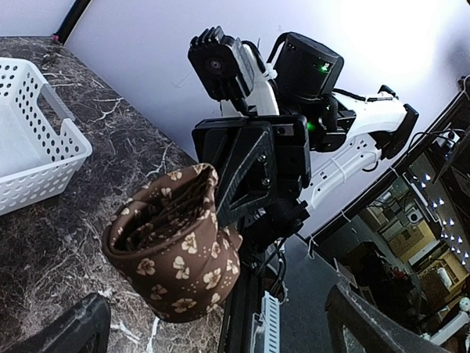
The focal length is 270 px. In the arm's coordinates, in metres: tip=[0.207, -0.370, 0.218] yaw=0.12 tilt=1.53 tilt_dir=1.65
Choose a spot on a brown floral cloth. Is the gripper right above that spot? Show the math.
Brown floral cloth: at (165, 243)
Spot straight below the gripper: below the image
Gap right in the image ≈ -0.023 m
Gap up in the image ≈ 0.030 m
Image right, in the arm's axes = (cos(yaw), sin(yaw)) = (cos(0.12), sin(0.12)) = (0.993, 0.120)
Image up, in the arm's axes = (-sin(yaw), cos(yaw)) = (-0.120, 0.993)
Move = gap right × image right + gap up × image up = -0.023 × (0.993, 0.120) + 0.030 × (-0.120, 0.993) = (-0.026, 0.027) m
New position = tip + move = (0.207, -0.370) + (-0.026, 0.027) = (0.181, -0.343) m
Length of the move = √((-0.026)² + 0.027²) = 0.037 m
Lined up (within 0.02 m)? 0.037 ≥ 0.02, so no
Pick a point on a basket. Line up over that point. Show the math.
Basket: at (24, 163)
Spot straight below the gripper: below the image
Gap right in the image ≈ -0.169 m
Gap up in the image ≈ 0.211 m
Image right, in the arm's axes = (cos(yaw), sin(yaw)) = (cos(0.12), sin(0.12)) = (0.993, 0.120)
Image up, in the arm's axes = (-sin(yaw), cos(yaw)) = (-0.120, 0.993)
Move = gap right × image right + gap up × image up = -0.169 × (0.993, 0.120) + 0.211 × (-0.120, 0.993) = (-0.193, 0.189) m
New position = tip + move = (0.207, -0.370) + (-0.193, 0.189) = (0.014, -0.181) m
Length of the move = √((-0.193)² + 0.189²) = 0.270 m
Lined up before moving (within 0.02 m)? 0.270 ≥ 0.02, so no
